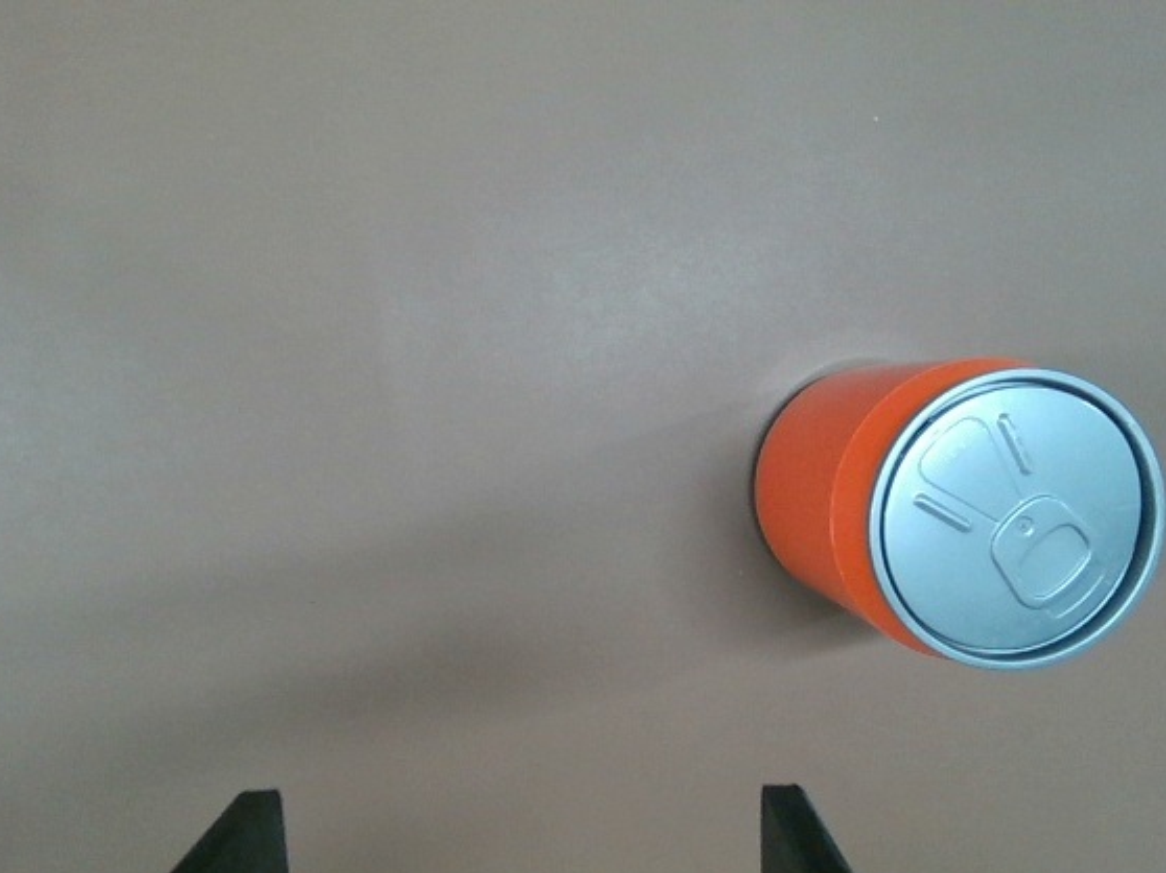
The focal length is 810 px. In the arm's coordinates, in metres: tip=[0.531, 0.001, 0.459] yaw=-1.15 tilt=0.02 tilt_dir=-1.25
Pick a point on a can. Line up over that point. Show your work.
Can: pixel (974, 502)
Going straight down, the gripper lands at: (544, 510)
Gap right in the image ≈ 0.235 m
Gap up in the image ≈ 0.028 m
Image right, in the arm's axes = (cos(yaw), sin(yaw)) = (cos(-1.15), sin(-1.15)) = (0.408, -0.913)
Image up, in the arm's axes = (-sin(yaw), cos(yaw)) = (0.913, 0.408)
Move = gap right × image right + gap up × image up = 0.235 × (0.408, -0.913) + 0.028 × (0.913, 0.408) = (0.121, -0.203) m
Target = tip + move = (0.531, 0.001) + (0.121, -0.203) = (0.652, -0.202) m
Length of the move = √(0.121² + (-0.203)²) = 0.236 m
Lined up already (within 0.02 m)? 0.236 ≥ 0.02, so no
